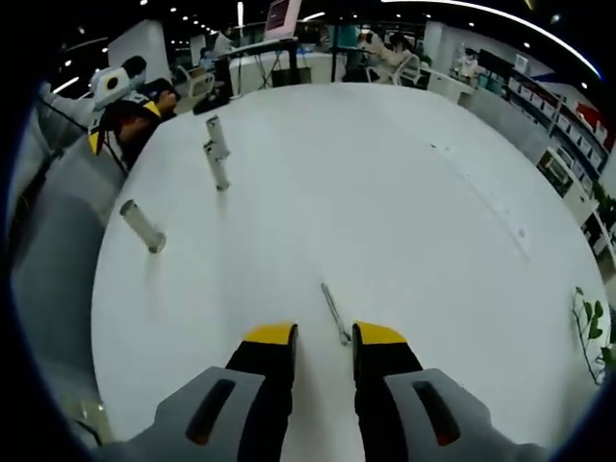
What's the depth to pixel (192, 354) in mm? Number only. 118
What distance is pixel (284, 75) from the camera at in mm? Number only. 1588
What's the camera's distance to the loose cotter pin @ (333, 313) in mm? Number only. 145
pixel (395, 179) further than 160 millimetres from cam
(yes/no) yes
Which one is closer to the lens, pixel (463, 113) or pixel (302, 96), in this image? pixel (302, 96)
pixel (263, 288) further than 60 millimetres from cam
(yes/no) yes
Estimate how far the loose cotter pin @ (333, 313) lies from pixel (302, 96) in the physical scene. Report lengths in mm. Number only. 519
